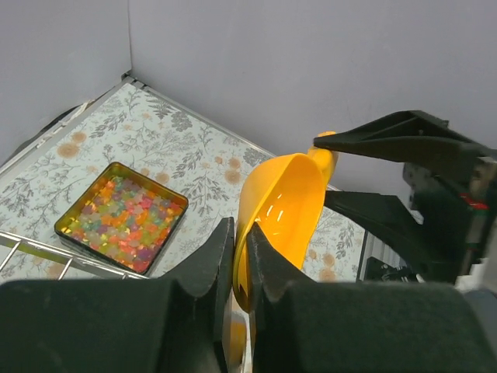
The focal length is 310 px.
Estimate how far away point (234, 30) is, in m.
0.632
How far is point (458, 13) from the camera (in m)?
0.471
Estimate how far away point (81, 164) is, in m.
0.627
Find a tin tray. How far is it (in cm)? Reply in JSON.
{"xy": [123, 221], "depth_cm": 57.4}
